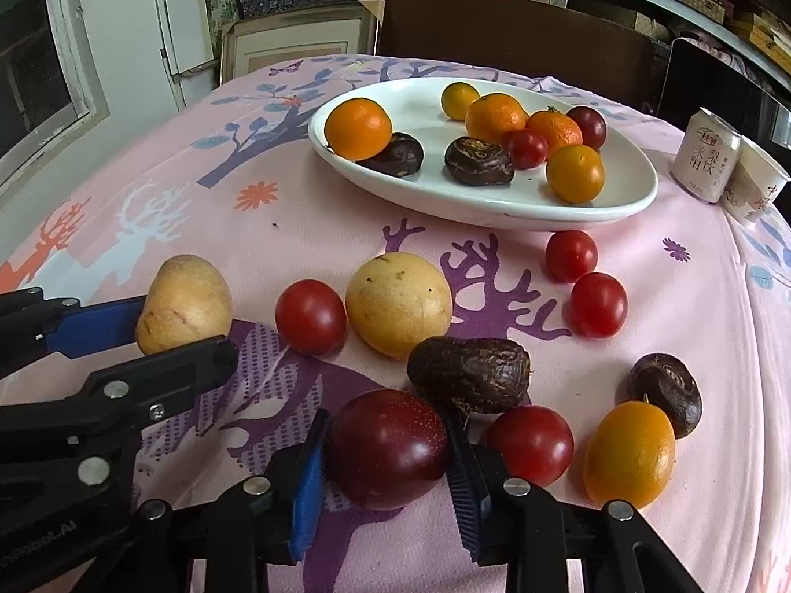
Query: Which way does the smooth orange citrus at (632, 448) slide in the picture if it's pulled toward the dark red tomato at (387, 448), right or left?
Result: left
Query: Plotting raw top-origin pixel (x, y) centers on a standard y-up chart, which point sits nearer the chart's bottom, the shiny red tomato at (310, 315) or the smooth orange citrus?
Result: the shiny red tomato
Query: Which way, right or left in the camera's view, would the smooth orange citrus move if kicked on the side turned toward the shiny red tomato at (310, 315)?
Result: right
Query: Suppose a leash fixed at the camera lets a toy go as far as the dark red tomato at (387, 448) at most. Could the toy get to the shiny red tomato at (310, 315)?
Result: no
